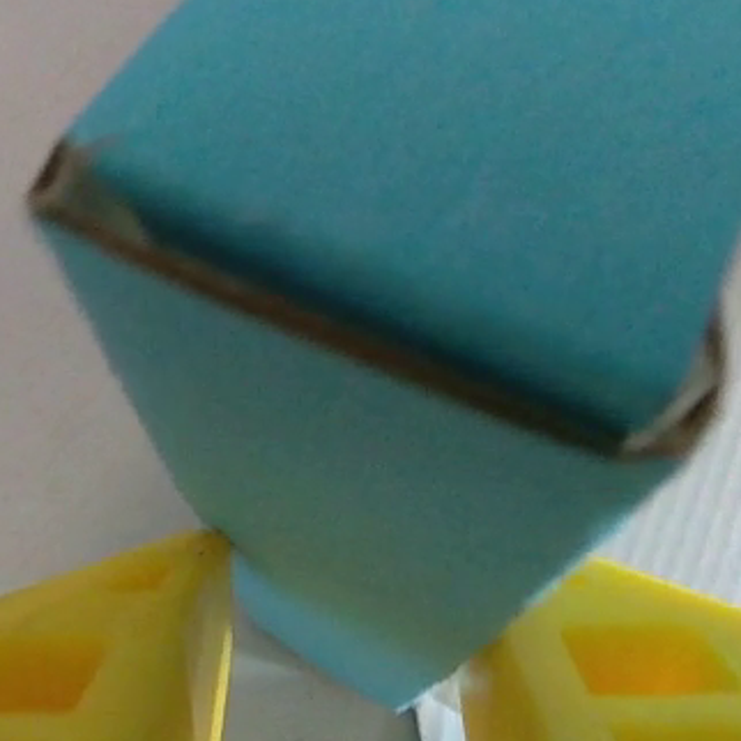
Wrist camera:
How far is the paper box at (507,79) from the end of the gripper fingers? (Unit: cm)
Right now, the paper box at (507,79) is 6.8cm from the gripper tips.
